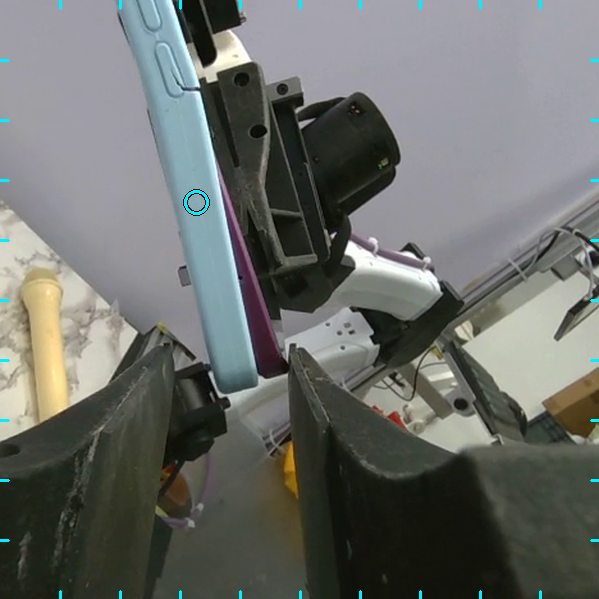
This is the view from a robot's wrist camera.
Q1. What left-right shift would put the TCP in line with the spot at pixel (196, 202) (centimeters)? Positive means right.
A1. -0.7

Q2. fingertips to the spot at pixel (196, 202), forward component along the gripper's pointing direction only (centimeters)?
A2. 1.7

